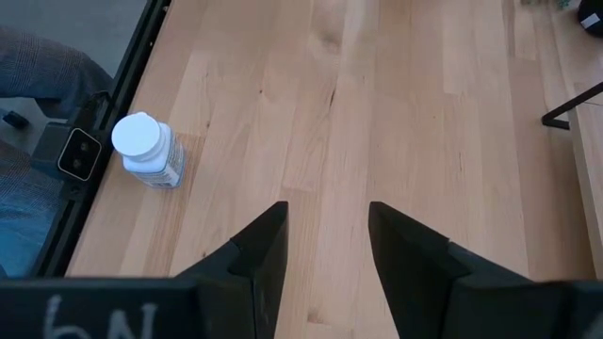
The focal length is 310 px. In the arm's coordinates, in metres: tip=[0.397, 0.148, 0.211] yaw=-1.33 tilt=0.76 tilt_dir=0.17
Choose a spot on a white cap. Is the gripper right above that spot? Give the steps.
White cap: at (137, 130)
Spot straight below the gripper: (296, 270)
Error right in the image ≈ -0.141 m
Error up in the image ≈ 0.106 m
Image right, in the arm's axes = (cos(yaw), sin(yaw)) = (cos(-1.33), sin(-1.33)) = (0.238, -0.971)
Image up, in the arm's axes = (-sin(yaw), cos(yaw)) = (0.971, 0.238)
Move = error right × image right + error up × image up = -0.141 × (0.238, -0.971) + 0.106 × (0.971, 0.238) = (0.069, 0.162) m
Target = tip + move = (0.397, 0.148) + (0.069, 0.162) = (0.466, 0.310) m
Length of the move = √(0.069² + 0.162²) = 0.176 m
Lined up (within 0.02 m)? 0.176 ≥ 0.02, so no
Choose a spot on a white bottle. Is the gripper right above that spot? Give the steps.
White bottle: at (147, 145)
Spot straight below the gripper: (296, 270)
Error right in the image ≈ -0.130 m
Error up in the image ≈ 0.092 m
Image right, in the arm's axes = (cos(yaw), sin(yaw)) = (cos(-1.33), sin(-1.33)) = (0.238, -0.971)
Image up, in the arm's axes = (-sin(yaw), cos(yaw)) = (0.971, 0.238)
Move = error right × image right + error up × image up = -0.130 × (0.238, -0.971) + 0.092 × (0.971, 0.238) = (0.058, 0.148) m
Target = tip + move = (0.397, 0.148) + (0.058, 0.148) = (0.455, 0.296) m
Length of the move = √(0.058² + 0.148²) = 0.159 m
Lined up (within 0.02 m)? 0.159 ≥ 0.02, so no
